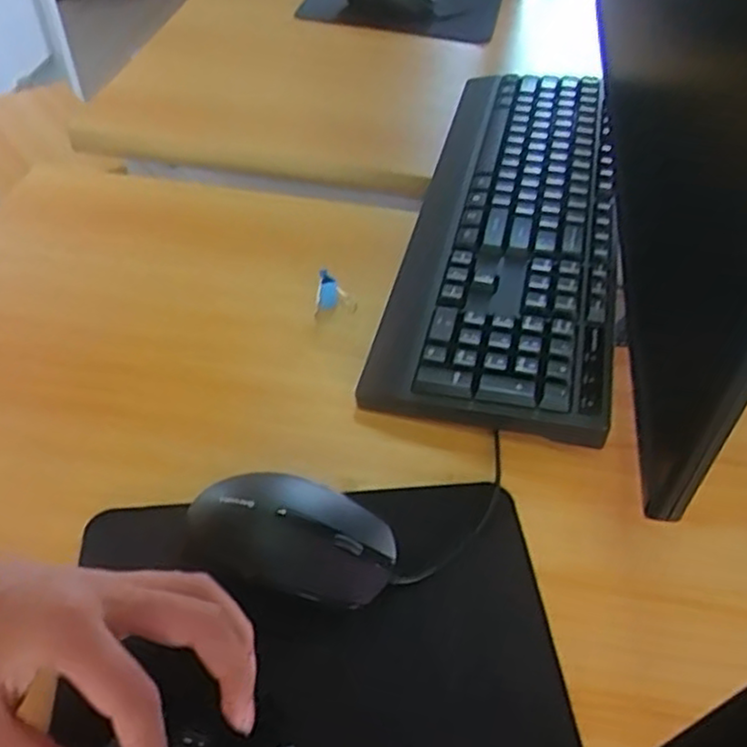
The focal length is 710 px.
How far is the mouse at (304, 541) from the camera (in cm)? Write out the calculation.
Opposite edges: (190, 504), (392, 571)
True size ≈ 11.1 cm
Size in pixels = √((392 - 190)² + (571 - 504)²) = 213 px
Depth = focal length × true size / size in pixels = 710 × 11.1 / 213 = 37.0 cm
